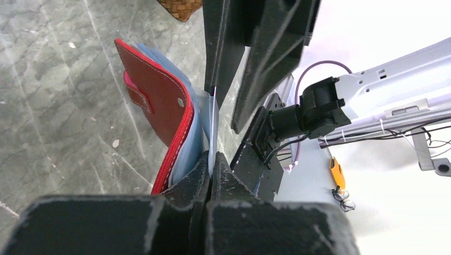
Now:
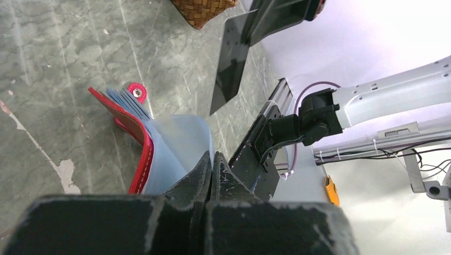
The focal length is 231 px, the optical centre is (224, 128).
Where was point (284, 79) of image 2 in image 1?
hidden
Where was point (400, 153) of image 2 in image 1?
[408, 132]
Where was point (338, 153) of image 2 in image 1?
[343, 135]
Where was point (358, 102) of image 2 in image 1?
[364, 94]
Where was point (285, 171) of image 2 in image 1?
[289, 162]
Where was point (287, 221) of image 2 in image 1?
on the gripper
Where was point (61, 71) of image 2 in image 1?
[20, 105]
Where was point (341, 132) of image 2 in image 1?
[348, 123]
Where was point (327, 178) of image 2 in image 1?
[332, 159]
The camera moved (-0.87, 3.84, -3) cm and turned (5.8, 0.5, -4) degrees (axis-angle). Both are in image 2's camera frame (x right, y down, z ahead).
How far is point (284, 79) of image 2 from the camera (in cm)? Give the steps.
Match in image 1: hidden, so can't triangulate
Depth ≈ 72.8 cm
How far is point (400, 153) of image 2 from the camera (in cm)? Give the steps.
Match in image 1: (408, 132)
Lens distortion: small
Without the rotation = (408, 132) rotated by (-5.8, -0.5, 4) degrees = (405, 168)
Parallax in y = 168 - 153 = 15 px
Pixels from centre = 168 - 128 = 40 px
Depth = (focal length · move down - pixels from centre · move ahead) / parallax = (231 · 3.84 - 40 · (-3)) / 15 = (887.04 - (-120)) / 15 = 1007.04 / 15 = 67.1 cm
